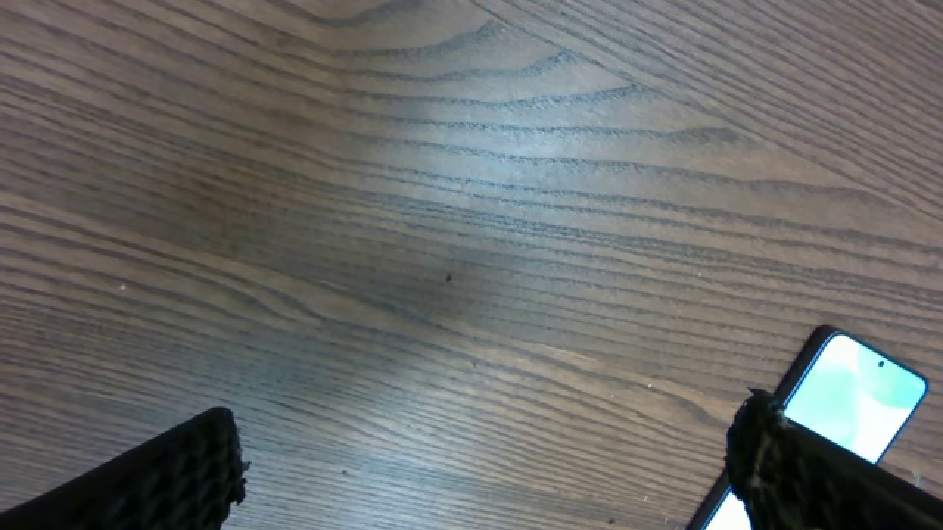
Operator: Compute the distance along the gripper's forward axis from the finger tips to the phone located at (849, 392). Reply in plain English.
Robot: Along the tool axis, the phone located at (849, 392) sits beyond the tool tip by 12.0cm.
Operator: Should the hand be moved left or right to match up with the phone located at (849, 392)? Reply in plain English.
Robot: To grasp the phone located at (849, 392), the jaws have to slide right.
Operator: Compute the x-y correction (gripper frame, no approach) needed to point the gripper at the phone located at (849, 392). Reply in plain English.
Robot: To line the gripper up with the phone located at (849, 392) in its own frame, it should move 19.4cm right and 9.3cm down.
